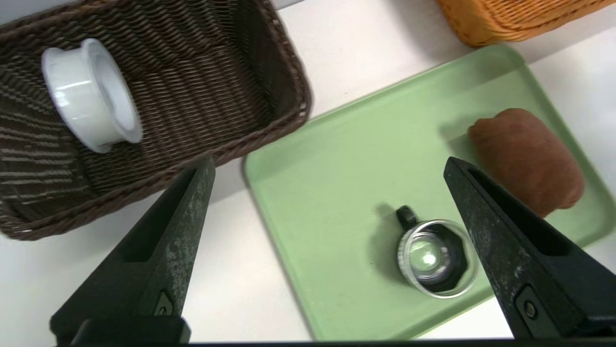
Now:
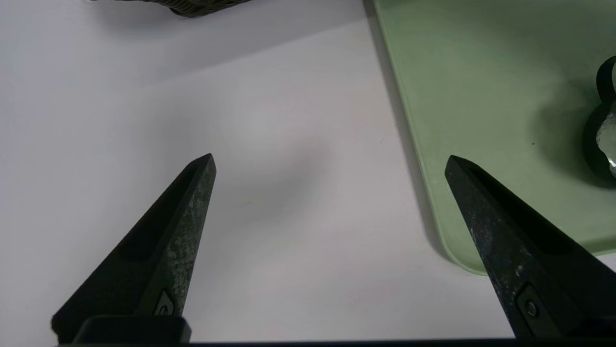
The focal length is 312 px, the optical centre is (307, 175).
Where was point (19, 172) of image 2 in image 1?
out of view
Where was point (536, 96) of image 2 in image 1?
[367, 230]
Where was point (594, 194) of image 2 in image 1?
[412, 292]
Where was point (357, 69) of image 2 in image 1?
[245, 227]
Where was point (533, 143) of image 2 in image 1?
[370, 264]
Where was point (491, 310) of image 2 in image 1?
out of view
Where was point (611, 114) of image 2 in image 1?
[400, 250]
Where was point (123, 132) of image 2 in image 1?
[53, 308]
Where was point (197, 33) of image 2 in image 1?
[114, 213]
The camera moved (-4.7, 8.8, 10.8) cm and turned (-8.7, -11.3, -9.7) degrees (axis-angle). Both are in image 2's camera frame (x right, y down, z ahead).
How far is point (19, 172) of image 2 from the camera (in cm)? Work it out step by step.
Match in image 1: out of view, so can't triangulate
Depth ≈ 31.1 cm
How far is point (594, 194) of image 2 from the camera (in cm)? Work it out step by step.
Match in image 1: (412, 292)
Lens distortion: small
Without the rotation = (412, 292) rotated by (8.7, 11.3, 9.7) degrees = (460, 269)
Disparity in x = 460 - 594 = -134 px
Pixels from centre = 460 - 307 = 153 px
Depth = (focal length · move right - pixels from centre · move ahead) / disparity = (312 · (-4.7) - 153 · 10.8) / (-134) = (-1466.4 - 1652.4) / (-134) = -3118.8 / (-134) = 23.3 cm
